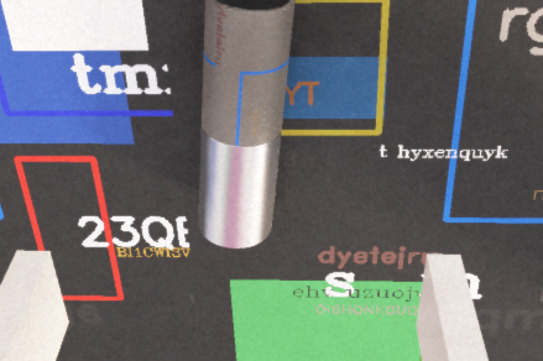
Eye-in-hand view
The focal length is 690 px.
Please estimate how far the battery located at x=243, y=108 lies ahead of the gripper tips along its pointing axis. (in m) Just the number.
0.055
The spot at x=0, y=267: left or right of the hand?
left
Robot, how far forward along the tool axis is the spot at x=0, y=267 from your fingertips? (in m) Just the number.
0.074
